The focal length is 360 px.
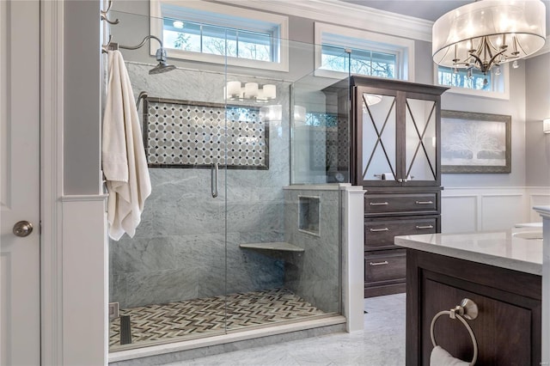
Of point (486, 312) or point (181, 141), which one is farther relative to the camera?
point (181, 141)

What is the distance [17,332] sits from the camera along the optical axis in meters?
1.39

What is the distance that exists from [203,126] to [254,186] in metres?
0.76

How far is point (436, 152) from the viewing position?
3.63 metres

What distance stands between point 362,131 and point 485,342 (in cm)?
244

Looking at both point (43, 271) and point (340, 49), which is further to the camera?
point (340, 49)

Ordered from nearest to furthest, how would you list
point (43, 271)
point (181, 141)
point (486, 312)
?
1. point (486, 312)
2. point (43, 271)
3. point (181, 141)

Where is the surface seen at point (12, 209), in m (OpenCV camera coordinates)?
(-1.03, 0.10, 1.39)

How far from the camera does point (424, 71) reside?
4082 mm

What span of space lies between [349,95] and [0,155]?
249 cm

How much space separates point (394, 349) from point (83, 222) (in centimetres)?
199

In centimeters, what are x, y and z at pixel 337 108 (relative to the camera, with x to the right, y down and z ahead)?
(55, -66, 313)

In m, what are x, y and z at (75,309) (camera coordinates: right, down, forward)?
(-0.80, 0.51, 1.43)

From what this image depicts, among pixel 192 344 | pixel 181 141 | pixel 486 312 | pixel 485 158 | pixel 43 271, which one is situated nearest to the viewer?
pixel 486 312

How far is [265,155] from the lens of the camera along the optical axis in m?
3.54

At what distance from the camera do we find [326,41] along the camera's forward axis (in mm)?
3715

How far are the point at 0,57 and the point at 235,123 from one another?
2.17 metres

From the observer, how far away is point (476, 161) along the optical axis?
4.29 metres

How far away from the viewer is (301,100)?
11.5 ft

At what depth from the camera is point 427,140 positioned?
11.9 ft

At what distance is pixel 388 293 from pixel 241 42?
2.76 m

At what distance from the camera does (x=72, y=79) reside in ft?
4.69
